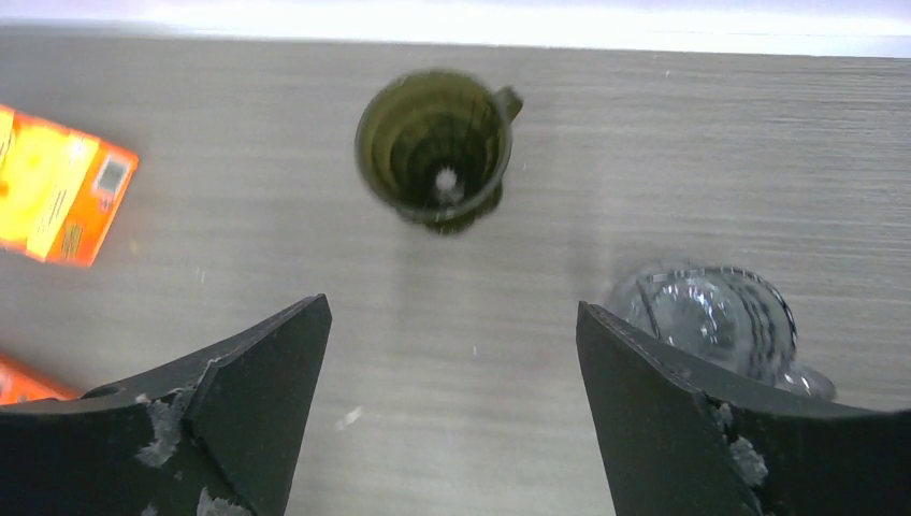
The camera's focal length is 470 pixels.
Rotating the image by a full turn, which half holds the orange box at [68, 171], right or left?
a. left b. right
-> a.
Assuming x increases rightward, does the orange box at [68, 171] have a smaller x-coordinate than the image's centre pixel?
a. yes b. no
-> a.
